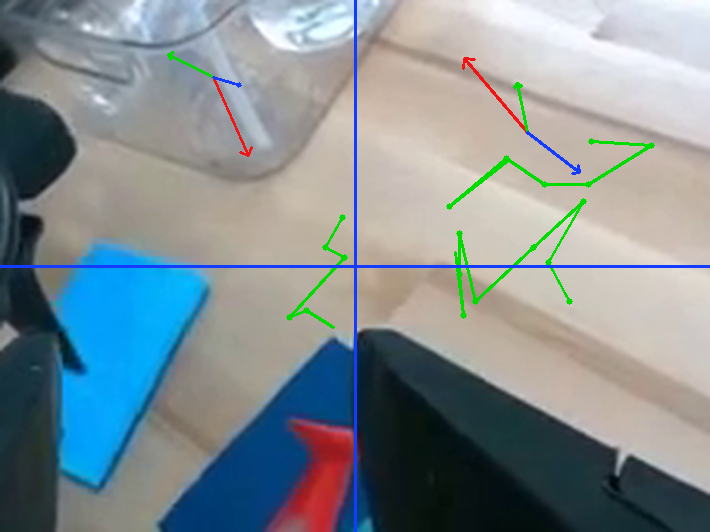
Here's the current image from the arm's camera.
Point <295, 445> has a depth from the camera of 16 inches.
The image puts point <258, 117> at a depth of 18 inches.
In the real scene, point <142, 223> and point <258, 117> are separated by 3 inches, point to point.
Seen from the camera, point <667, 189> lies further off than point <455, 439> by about 14 inches.
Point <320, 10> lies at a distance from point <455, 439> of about 16 inches.
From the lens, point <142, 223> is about 19 inches away.
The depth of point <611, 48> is 19 inches.
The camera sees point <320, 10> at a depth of 19 inches.
